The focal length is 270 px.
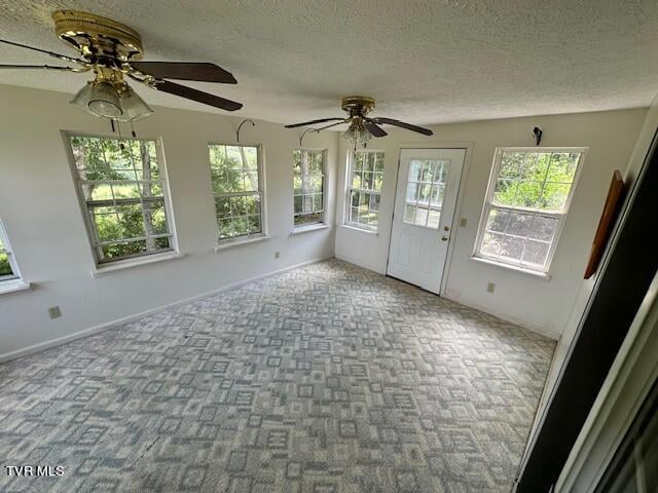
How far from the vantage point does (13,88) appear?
2.03 metres

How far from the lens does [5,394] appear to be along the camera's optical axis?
6.63 feet

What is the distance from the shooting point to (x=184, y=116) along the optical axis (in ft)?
9.52

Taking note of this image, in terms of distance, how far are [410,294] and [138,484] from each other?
329 cm

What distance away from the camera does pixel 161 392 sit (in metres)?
2.08

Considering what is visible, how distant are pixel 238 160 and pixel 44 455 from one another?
3.12m

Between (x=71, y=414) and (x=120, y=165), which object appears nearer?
(x=71, y=414)

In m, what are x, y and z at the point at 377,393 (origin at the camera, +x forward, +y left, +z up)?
(2.14, -0.39, -1.19)

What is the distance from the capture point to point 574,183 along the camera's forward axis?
2.60 m

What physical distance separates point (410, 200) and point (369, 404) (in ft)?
9.10

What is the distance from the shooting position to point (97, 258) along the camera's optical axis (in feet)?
8.87

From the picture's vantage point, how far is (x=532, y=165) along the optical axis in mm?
2834

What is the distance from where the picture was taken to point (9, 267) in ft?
7.61

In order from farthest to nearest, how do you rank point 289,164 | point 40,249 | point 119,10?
point 289,164, point 40,249, point 119,10

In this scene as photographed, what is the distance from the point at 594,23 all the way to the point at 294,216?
3766 millimetres

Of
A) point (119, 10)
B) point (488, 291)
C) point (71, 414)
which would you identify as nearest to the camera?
point (119, 10)

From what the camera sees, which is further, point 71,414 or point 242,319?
point 242,319

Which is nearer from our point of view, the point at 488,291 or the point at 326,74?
the point at 326,74

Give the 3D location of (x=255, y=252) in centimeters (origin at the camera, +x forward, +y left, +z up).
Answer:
(398, 110, -8)

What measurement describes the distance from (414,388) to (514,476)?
2.48 feet

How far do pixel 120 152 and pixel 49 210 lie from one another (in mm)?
803

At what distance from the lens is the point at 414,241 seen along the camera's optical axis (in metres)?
3.93

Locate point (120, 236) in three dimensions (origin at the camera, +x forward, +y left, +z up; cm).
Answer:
(284, 223, 10)
